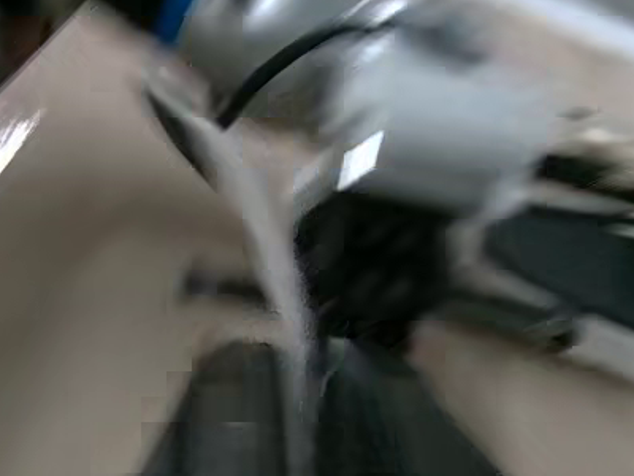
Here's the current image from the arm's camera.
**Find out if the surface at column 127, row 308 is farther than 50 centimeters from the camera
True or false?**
false

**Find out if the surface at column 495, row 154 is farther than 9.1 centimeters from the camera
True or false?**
true

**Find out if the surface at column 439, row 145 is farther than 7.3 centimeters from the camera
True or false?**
true

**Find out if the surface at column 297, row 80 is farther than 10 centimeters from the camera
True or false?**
true

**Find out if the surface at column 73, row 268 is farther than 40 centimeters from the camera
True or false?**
false

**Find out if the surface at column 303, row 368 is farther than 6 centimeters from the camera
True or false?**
true

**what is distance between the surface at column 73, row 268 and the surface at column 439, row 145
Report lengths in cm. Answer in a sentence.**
The Euclidean distance from the surface at column 73, row 268 to the surface at column 439, row 145 measures 14.9 centimeters.

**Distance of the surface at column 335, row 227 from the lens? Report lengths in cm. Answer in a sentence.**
The surface at column 335, row 227 has a depth from the camera of 16.2 centimeters.

